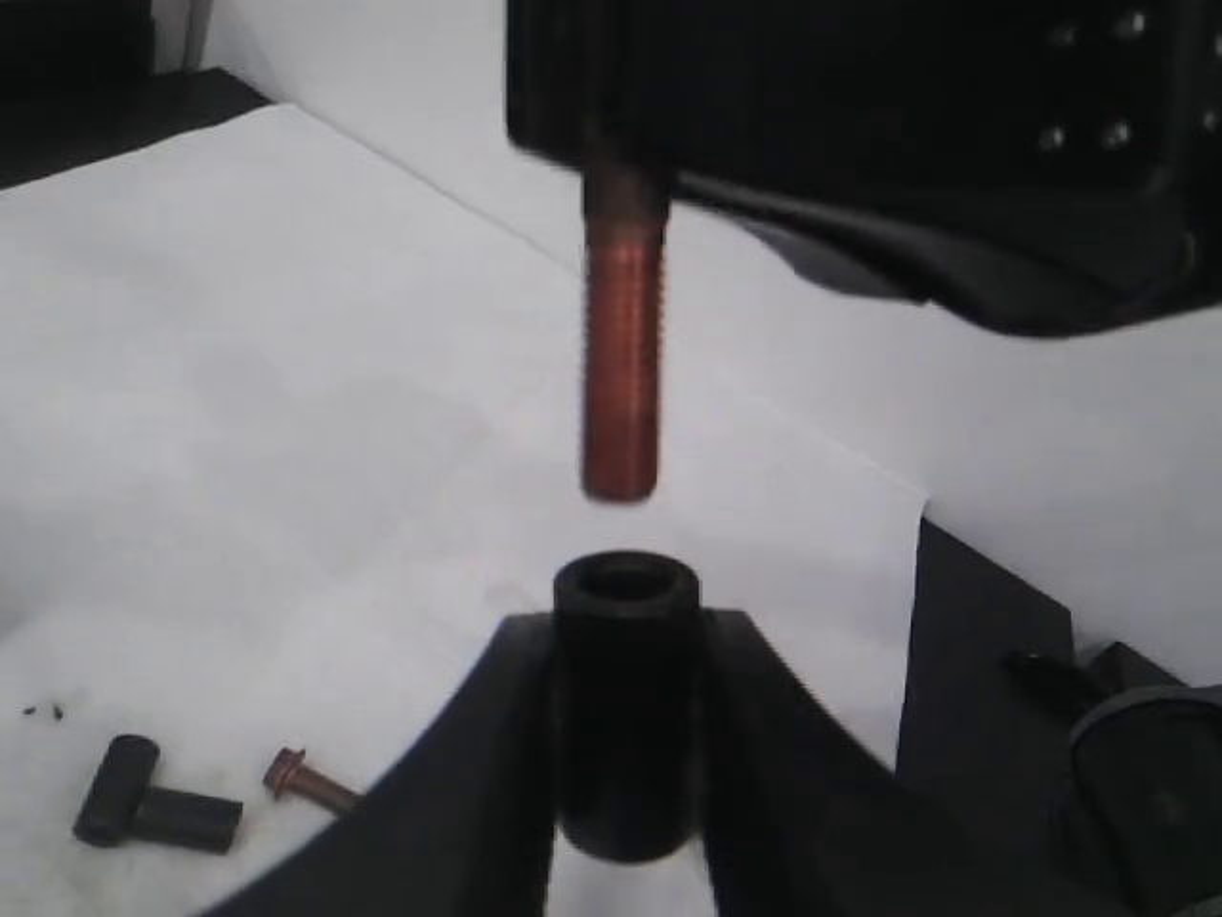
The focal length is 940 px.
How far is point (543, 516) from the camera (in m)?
0.525
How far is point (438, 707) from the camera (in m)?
0.413
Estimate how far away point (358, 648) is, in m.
0.418
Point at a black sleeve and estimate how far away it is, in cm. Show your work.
Pixel: (625, 747)
Opposite edges: (627, 551), (627, 862)
Size in pixels = 862 - 551 = 311 px
Physical size ≈ 3.4 cm
Distance from the camera = focal length * physical size / size in pixels = 940 * 3.4 / 311 = 10.3 cm
